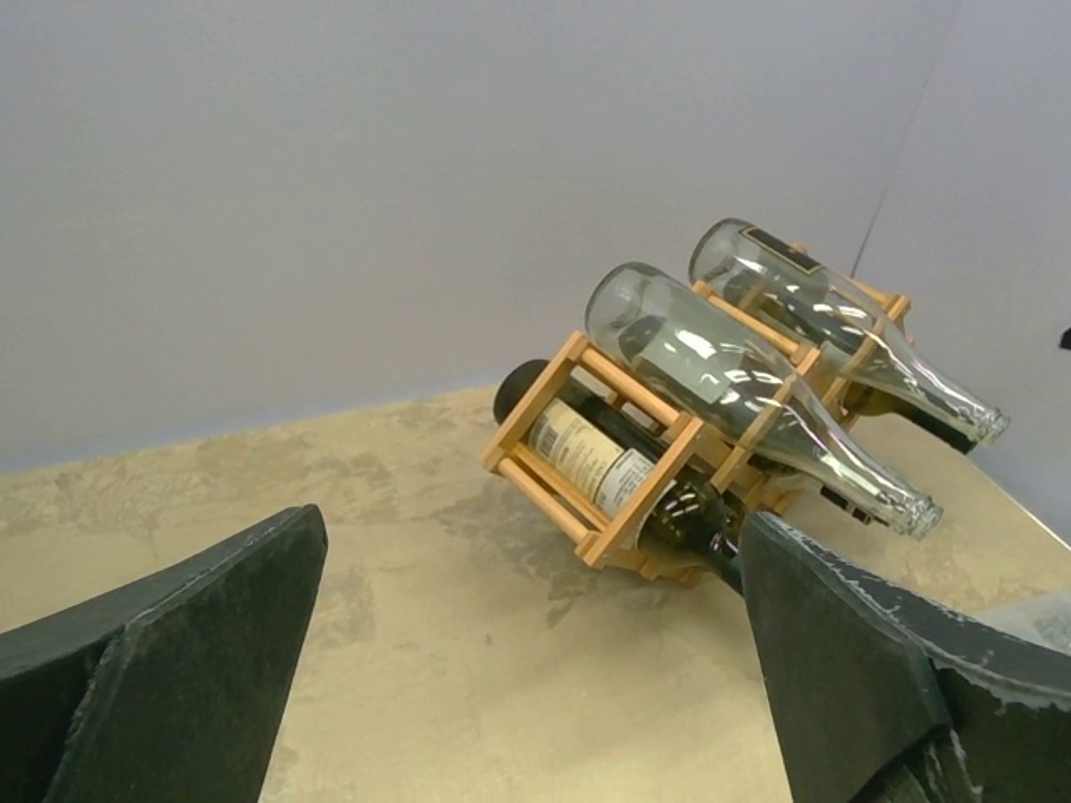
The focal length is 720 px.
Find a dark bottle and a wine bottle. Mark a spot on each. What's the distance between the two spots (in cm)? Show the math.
Dark bottle: at (599, 447), depth: about 54.3 cm
Wine bottle: at (696, 358), depth: about 53.9 cm
Gap in the image plane: about 9.8 cm
Depth gap = 54.3 - 53.9 = 0.4 cm
Distance = sqrt(gap in the image plane^2 + depth gap^2) = sqrt(9.8^2 + 0.4^2) = 9.8 cm
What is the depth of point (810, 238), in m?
0.980
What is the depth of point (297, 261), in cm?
70.1
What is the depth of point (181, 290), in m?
0.671
